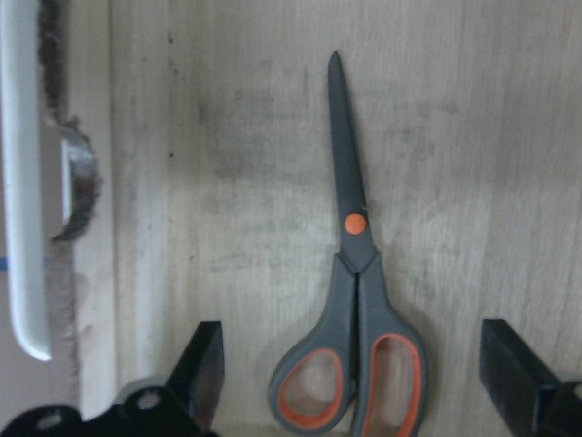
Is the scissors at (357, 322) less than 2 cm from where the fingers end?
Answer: No
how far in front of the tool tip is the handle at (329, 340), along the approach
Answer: 1.5 in
